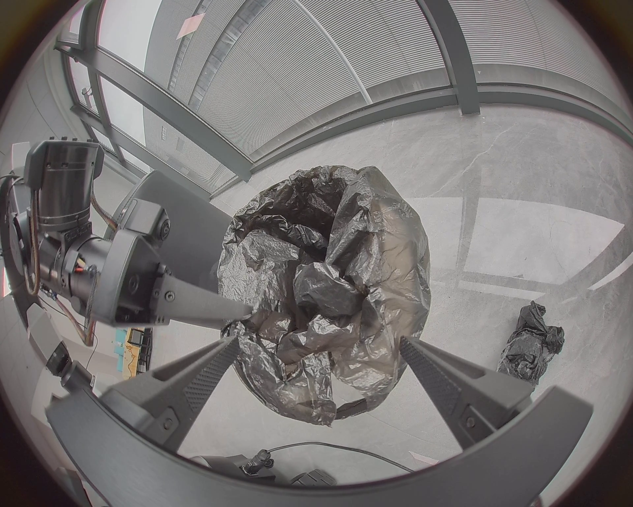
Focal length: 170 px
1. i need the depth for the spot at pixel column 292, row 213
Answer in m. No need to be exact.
0.24 meters
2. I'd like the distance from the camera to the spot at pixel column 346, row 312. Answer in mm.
85 millimeters
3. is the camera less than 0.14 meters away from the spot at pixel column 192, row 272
no
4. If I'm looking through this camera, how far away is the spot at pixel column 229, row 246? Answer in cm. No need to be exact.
22 centimeters
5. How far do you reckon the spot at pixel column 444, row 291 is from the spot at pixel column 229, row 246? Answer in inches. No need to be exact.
14 inches
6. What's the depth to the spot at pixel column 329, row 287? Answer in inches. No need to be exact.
3 inches
